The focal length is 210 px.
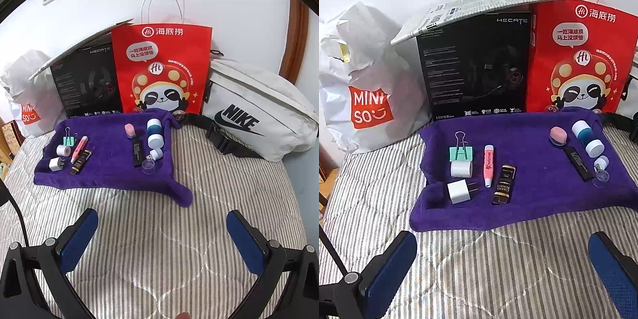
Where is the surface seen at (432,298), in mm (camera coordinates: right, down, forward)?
(-66, 180, 228)

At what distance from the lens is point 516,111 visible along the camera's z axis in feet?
1.496

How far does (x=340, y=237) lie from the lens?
29.5cm

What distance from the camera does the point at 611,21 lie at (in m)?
0.277

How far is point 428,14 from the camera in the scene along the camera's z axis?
0.308 meters

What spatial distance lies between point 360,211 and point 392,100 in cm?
20.4

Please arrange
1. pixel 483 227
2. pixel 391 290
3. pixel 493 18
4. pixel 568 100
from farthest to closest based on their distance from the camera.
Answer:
pixel 568 100
pixel 493 18
pixel 483 227
pixel 391 290

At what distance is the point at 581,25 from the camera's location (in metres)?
0.293

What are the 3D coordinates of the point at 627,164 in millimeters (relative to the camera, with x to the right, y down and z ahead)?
(300, 6, 346)

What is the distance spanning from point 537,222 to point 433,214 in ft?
0.491

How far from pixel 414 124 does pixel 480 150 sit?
165mm

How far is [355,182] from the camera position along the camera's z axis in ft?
1.236

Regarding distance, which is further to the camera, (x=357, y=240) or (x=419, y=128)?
(x=419, y=128)

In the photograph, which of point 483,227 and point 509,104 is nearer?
point 483,227

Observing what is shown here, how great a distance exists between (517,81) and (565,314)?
0.411m

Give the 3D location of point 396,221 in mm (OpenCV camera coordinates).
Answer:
(-136, 98, 313)

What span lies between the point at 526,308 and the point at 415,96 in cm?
41.2

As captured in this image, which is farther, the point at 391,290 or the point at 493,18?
the point at 493,18

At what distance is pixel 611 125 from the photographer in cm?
43.0

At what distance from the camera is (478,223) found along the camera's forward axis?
280mm

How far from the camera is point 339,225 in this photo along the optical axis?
311mm

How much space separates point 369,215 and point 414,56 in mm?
306

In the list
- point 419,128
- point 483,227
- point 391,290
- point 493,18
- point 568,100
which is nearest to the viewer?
point 391,290
